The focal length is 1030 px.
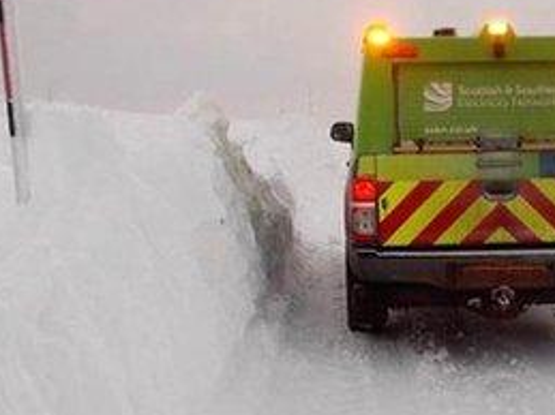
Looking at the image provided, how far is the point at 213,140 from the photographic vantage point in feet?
35.7

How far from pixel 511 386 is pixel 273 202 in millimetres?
5492

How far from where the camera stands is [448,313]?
30.6 ft

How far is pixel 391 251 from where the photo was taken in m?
7.68

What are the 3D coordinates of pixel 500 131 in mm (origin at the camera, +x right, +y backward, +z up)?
(1724, -7896, 593)

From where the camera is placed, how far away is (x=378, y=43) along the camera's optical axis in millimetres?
7923

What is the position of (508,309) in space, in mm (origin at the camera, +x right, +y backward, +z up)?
(1717, -7564, -761)

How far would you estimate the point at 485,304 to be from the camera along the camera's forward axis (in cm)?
759

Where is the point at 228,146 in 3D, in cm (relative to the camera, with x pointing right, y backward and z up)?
(-54, -1159, 68)

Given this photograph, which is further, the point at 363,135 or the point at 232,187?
the point at 232,187

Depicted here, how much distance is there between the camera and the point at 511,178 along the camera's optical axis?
24.5 ft

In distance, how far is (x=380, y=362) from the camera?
24.9 feet

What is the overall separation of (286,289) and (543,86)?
3388 mm

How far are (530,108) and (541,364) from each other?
1.99 metres

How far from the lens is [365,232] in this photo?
7.72 meters

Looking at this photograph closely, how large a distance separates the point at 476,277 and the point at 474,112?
133cm

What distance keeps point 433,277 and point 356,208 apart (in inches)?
30.6

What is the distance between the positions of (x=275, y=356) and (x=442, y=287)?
1.33 meters

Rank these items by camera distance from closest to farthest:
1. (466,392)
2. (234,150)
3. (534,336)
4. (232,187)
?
(466,392) < (534,336) < (232,187) < (234,150)

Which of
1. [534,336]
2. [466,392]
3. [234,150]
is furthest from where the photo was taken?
[234,150]

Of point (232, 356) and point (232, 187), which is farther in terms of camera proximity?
point (232, 187)

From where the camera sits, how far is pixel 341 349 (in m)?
7.95
